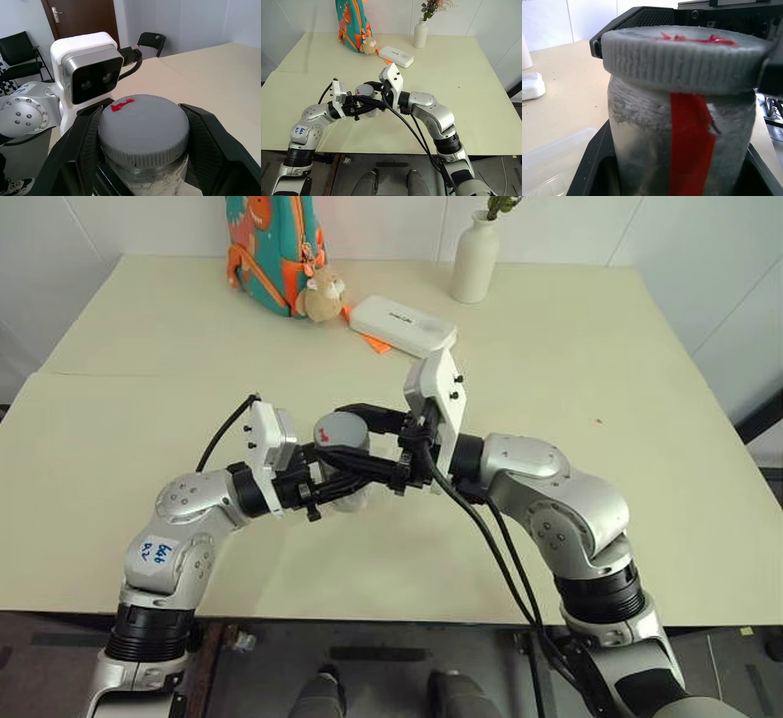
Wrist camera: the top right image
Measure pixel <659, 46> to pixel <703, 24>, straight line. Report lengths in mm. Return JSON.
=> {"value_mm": 62}
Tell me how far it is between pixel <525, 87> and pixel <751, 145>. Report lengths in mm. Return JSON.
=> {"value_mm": 351}
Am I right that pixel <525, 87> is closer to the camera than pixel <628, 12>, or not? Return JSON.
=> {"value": false}
